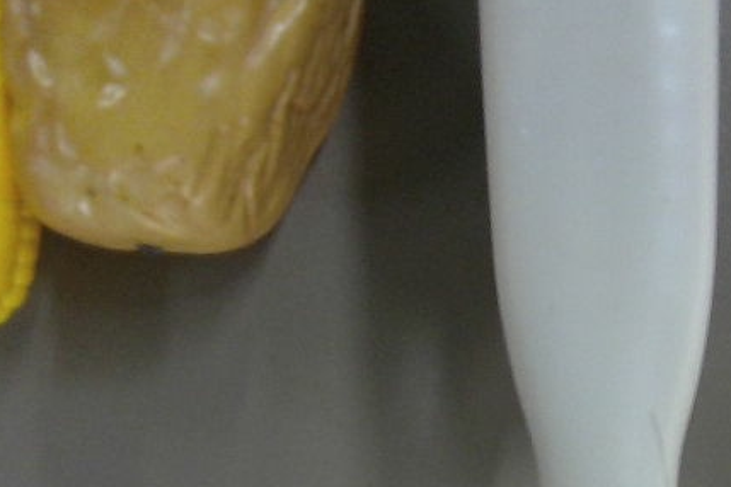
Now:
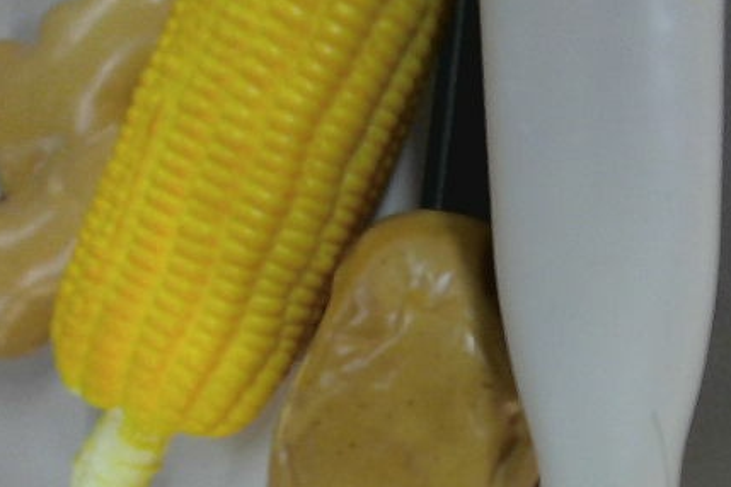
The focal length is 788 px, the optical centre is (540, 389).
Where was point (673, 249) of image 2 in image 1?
moved
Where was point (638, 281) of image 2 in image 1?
moved
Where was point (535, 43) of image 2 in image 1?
moved
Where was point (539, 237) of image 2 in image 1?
moved
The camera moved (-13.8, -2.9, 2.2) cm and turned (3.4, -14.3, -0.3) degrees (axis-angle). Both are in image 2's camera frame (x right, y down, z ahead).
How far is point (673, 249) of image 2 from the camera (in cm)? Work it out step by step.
In image 1: it moved, so can't triangulate
Estimated depth ≈ 12.1 cm
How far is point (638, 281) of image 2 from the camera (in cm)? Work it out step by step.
In image 1: it moved, so can't triangulate
Estimated depth ≈ 12.1 cm
